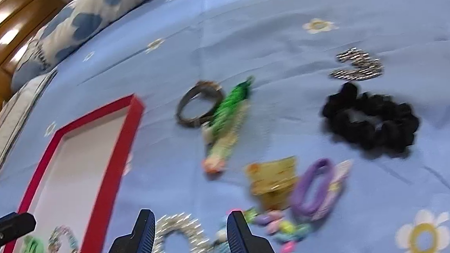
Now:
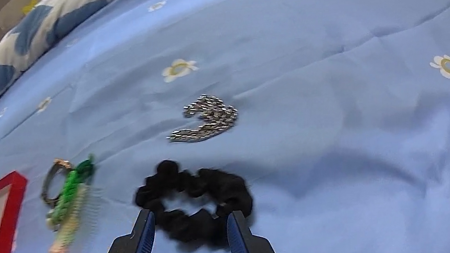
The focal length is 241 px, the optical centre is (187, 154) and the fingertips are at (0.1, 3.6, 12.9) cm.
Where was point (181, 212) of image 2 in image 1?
[368, 123]
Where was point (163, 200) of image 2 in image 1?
[349, 114]
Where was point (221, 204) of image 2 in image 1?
[399, 119]
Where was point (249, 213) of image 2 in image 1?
[415, 130]
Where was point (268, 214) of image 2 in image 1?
[423, 136]
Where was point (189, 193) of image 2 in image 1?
[366, 112]
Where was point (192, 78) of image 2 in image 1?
[336, 34]
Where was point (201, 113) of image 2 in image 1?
[352, 61]
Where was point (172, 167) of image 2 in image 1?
[352, 89]
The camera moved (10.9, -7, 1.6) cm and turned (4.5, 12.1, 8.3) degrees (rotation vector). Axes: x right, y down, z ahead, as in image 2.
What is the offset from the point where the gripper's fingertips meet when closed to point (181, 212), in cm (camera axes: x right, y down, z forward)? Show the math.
Match in image 1: (368, 123)
Lens distortion: too large to triangulate
Depth by eye ~ 16.1 cm
Right of the camera = (x - centre x) * depth / focal length = (181 - 187) * 16.1 / 241 = -0.4 cm
Down from the camera = (y - centre y) * depth / focal length = (212 - 154) * 16.1 / 241 = 3.9 cm
From the fingertips = (right, down, depth) - fingertips = (-0.4, 3.9, 16.1) - (0.1, 3.6, 12.9) = (-0.5, 0.3, 3.2) cm
Between the fingers? no
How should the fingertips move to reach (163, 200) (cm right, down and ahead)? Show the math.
Match in image 1: (349, 114)
Lens distortion: too large to triangulate
Depth by eye ~ 18.4 cm
Right of the camera = (x - centre x) * depth / focal length = (163 - 187) * 18.4 / 241 = -1.8 cm
Down from the camera = (y - centre y) * depth / focal length = (200 - 154) * 18.4 / 241 = 3.5 cm
From the fingertips = (right, down, depth) - fingertips = (-1.8, 3.5, 18.4) - (0.1, 3.6, 12.9) = (-1.9, -0.1, 5.5) cm
Between the fingers? no
